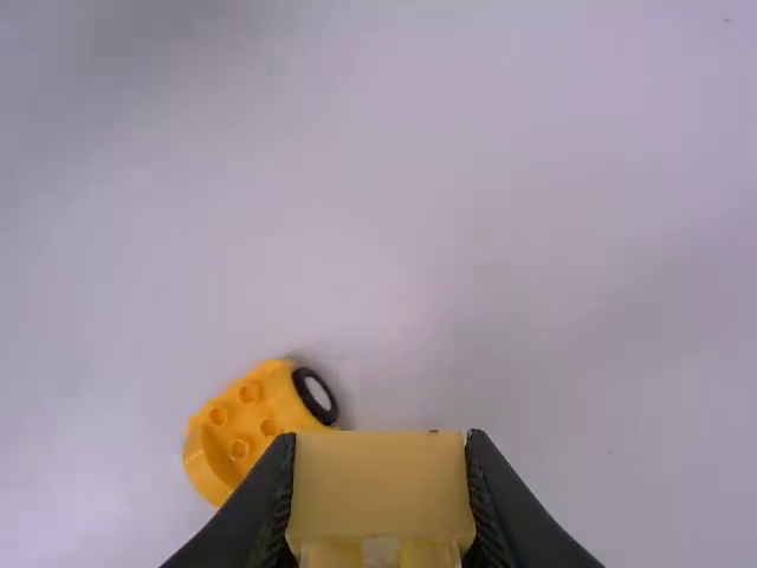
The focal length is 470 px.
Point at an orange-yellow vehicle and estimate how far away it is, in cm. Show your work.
Position in the image: (282, 397)
Edge pixels: (186, 470), (322, 380)
Span in pixels = sqrt((322 - 186)^2 + (470 - 380)^2) = 163 px
Actual span ≈ 6.2 cm
Depth = focal length * actual span / span in pixels = 470 * 6.2 / 163 = 17.9 cm
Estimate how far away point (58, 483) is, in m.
0.222
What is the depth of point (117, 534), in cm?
21.5
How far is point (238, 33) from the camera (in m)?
0.218
